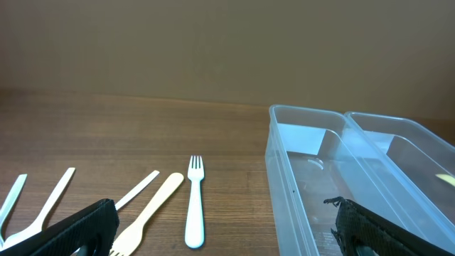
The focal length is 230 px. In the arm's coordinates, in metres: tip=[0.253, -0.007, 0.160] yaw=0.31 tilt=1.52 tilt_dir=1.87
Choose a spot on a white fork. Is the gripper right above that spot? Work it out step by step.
White fork: at (195, 217)
Spot straight below the gripper: below the picture
Gap right in the picture ≈ -0.021 m
Gap up in the picture ≈ 0.134 m
Picture right, in the arm's axes = (cos(yaw), sin(yaw)) = (cos(0.31), sin(0.31)) = (0.952, 0.305)
Picture up, in the arm's axes = (-sin(yaw), cos(yaw)) = (-0.305, 0.952)
Move = gap right × picture right + gap up × picture up = -0.021 × (0.952, 0.305) + 0.134 × (-0.305, 0.952) = (-0.061, 0.121) m
New position = tip + move = (0.253, -0.007) + (-0.061, 0.121) = (0.192, 0.114) m
Distance to move = √((-0.061)² + 0.121²) = 0.136 m
Lined up (within 0.02 m)? 0.136 ≥ 0.02, so no
